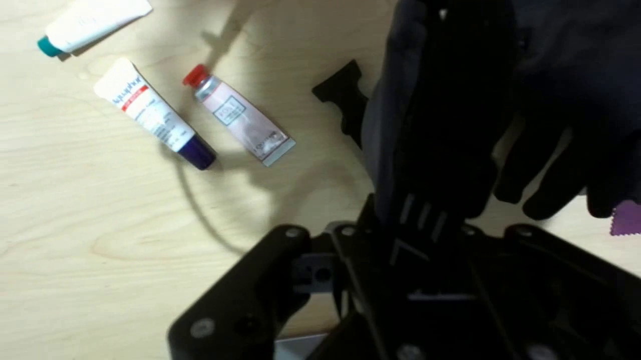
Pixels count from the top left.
If I'm looking through this camera, how far away is the red cap at pixel (196, 76)? Roughly is fine. Answer in a sentence.
The camera is separated from the red cap at pixel (196, 76) by 24 cm.

The spot at (233, 313) or the crumpled black fabric gloves at pixel (576, 125): which one is farther away from the camera? Answer in a sentence.
Of the spot at (233, 313) and the crumpled black fabric gloves at pixel (576, 125), the more distant from the viewpoint is the crumpled black fabric gloves at pixel (576, 125).

checking depth order, the spot at (335, 237) or the spot at (155, 71) nearer the camera? Answer in a sentence.
Between the spot at (155, 71) and the spot at (335, 237), the nearer to the camera turns out to be the spot at (335, 237).

Tell me how far into the scene the spot at (10, 54) sits, measured from the camera. Roughly is fine. Answer in a sentence.
The spot at (10, 54) appears at a camera distance of 23 cm.

What's the straight distance from the red cap at pixel (196, 76) over to the crumpled black fabric gloves at pixel (576, 125)? Roughly is fine. Answer in a sentence.
As the crow flies, the red cap at pixel (196, 76) to the crumpled black fabric gloves at pixel (576, 125) is 23 cm.

Tell me how far into the scene the spot at (118, 22) sits, measured from the camera. Roughly is fine. Answer in a sentence.
From the viewpoint of this photo, the spot at (118, 22) is 22 cm away.

In this picture, how far from the camera is the spot at (327, 232)? Roughly is fine. Answer in a sentence.
Looking through the camera, the spot at (327, 232) is about 13 cm away.

